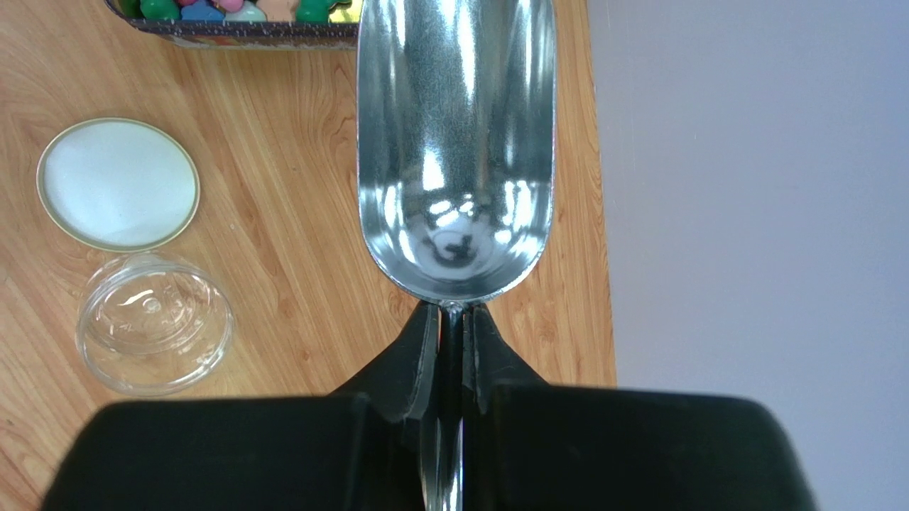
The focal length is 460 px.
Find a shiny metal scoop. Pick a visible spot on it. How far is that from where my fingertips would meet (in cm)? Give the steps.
Where the fingertips would meet: at (446, 306), depth ≈ 14.9 cm
Shiny metal scoop: at (456, 64), depth ≈ 11.5 cm
Forward = object depth - fingertip depth = 11.5 - 14.9 = -3.4 cm
Right of the fingertips ≈ 0.3 cm
Down from the fingertips ≈ -6.5 cm
Straight-line distance = √(forward² + right² + down²) = √((-3.4)² + 0.3² + (-6.5)²) = 7.3 cm
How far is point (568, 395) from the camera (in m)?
0.034
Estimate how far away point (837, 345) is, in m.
0.477
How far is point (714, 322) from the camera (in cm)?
58.1
